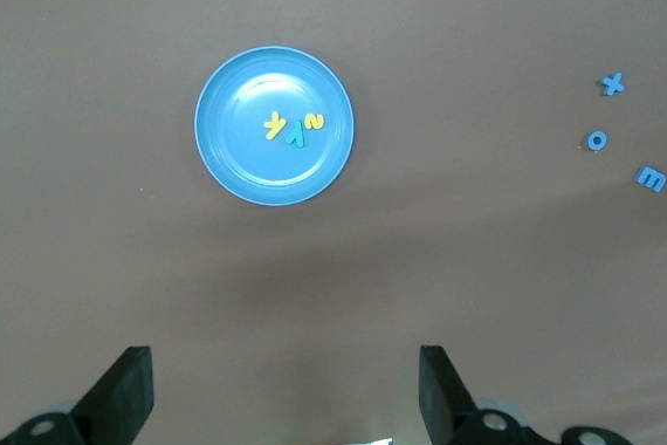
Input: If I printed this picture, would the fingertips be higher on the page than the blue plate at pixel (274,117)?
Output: no
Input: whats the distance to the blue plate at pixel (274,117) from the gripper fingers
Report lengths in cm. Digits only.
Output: 44.3
